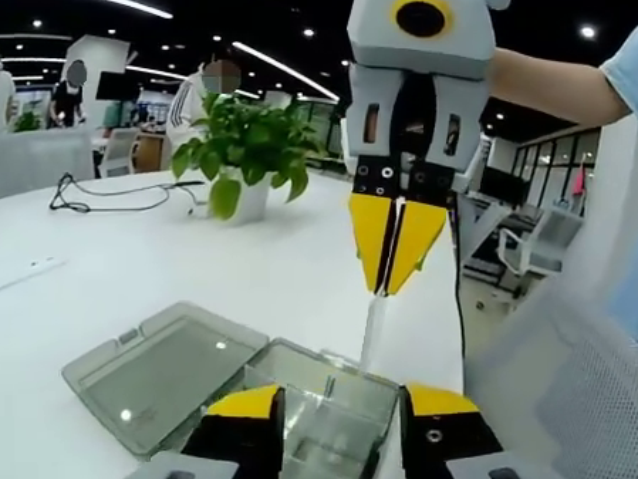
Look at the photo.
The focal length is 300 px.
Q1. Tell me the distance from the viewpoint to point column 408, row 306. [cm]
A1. Approximately 45.3 cm.

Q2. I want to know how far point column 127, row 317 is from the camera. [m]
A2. The camera is 0.284 m from point column 127, row 317.

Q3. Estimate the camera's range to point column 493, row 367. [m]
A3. It's 0.281 m away.

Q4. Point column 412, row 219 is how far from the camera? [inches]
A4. Maybe 5.3 in.

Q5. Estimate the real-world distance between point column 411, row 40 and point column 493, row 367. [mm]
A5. Best guess: 333 mm.

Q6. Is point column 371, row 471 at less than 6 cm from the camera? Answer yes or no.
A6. No

